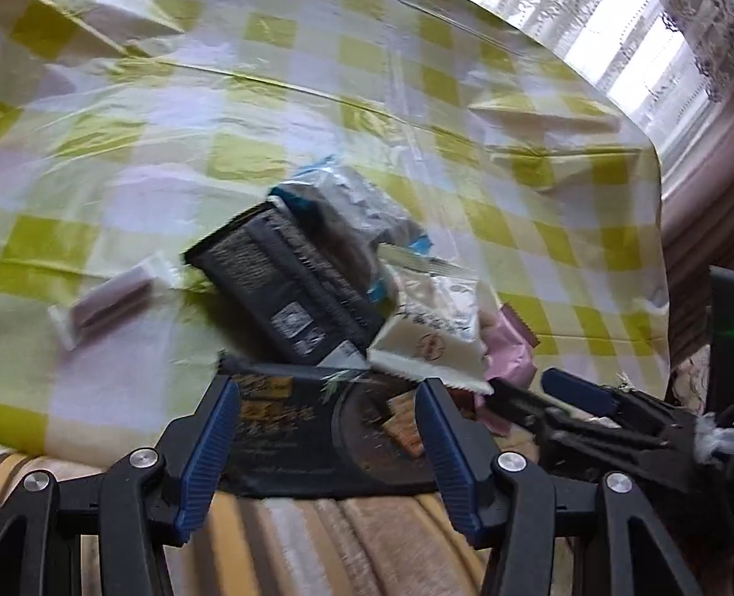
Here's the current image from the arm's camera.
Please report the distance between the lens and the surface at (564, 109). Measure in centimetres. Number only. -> 45.1
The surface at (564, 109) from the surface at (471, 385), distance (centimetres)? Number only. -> 46.7
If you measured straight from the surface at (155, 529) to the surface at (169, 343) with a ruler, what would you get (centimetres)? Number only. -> 12.4
